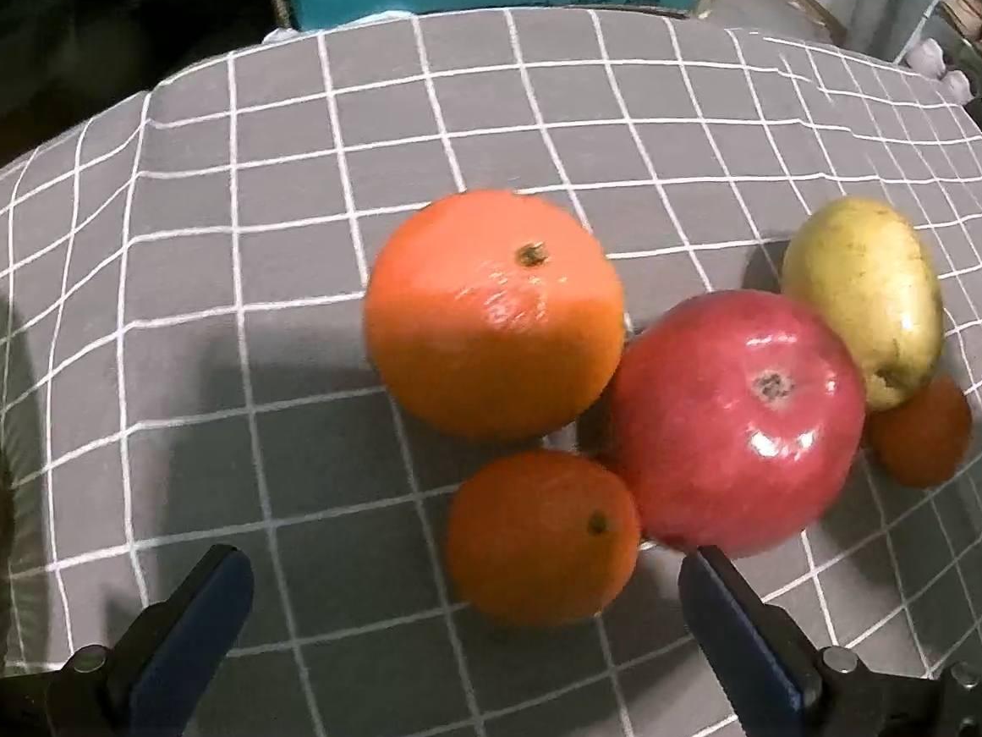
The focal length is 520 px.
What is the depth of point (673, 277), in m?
0.18
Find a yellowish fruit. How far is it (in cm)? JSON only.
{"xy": [858, 264], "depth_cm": 12.1}
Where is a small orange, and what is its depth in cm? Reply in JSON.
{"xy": [544, 528], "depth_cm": 10.2}
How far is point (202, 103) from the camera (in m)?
0.17
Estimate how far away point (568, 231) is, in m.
0.12
